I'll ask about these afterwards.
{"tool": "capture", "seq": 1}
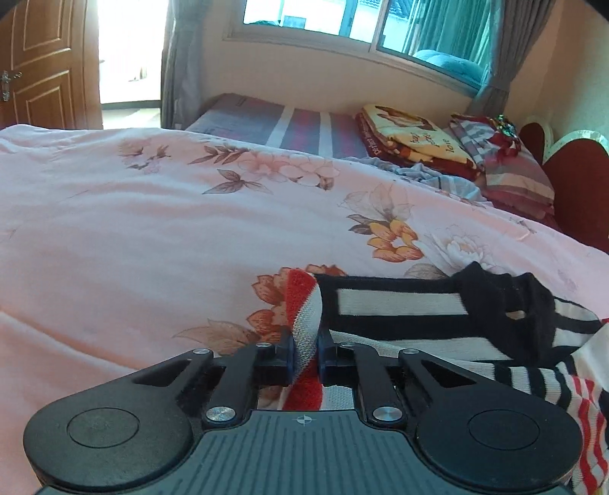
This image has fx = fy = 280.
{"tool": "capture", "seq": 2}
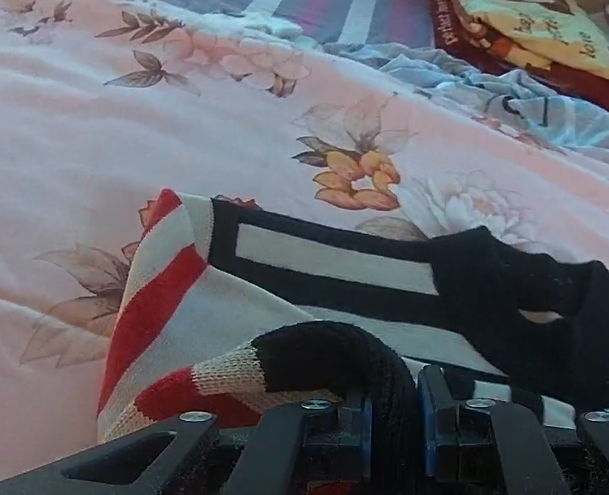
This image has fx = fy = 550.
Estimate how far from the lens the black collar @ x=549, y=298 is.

307 millimeters.

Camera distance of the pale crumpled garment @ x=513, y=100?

894 millimeters.

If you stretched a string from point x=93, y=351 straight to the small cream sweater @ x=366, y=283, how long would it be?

141 millimeters.

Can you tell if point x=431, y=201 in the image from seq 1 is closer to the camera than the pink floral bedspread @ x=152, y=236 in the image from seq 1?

No.

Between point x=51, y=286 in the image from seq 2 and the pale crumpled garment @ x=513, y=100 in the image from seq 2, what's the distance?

858 millimeters.

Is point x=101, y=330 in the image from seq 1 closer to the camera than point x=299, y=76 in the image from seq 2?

Yes.

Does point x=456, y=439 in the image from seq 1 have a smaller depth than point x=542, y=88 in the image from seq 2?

Yes.

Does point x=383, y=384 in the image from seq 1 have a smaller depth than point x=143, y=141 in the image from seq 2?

Yes.

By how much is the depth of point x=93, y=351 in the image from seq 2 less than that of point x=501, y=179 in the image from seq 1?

772 millimeters.

